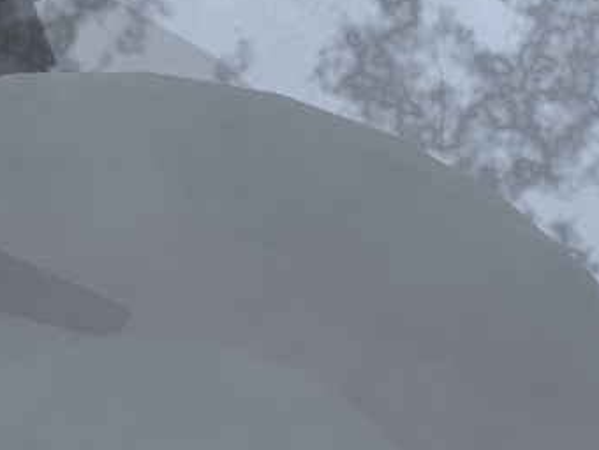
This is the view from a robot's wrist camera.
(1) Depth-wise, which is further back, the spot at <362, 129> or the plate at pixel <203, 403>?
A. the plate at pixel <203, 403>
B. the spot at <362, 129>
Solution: A.
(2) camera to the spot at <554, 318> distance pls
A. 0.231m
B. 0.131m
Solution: B.
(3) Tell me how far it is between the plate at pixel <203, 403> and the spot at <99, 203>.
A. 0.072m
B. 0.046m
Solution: B.
